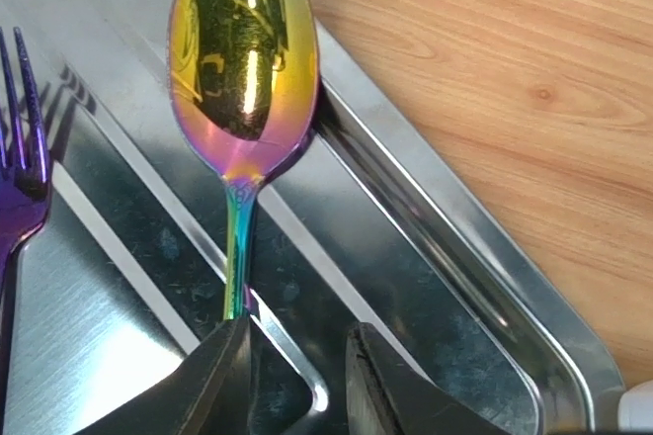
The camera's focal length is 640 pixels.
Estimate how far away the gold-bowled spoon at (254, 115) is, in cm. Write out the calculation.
Real size ≈ 3.7 cm
Edges: (178, 121), (313, 111)
Apparent size = √((313 − 178)² + (121 − 111)²) = 135 px
Distance from the camera = focal length × real size ÷ apparent size = 640 × 3.7 ÷ 135 = 17.5 cm
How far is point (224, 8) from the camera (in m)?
0.160
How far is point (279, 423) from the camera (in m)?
0.180
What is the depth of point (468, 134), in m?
0.185
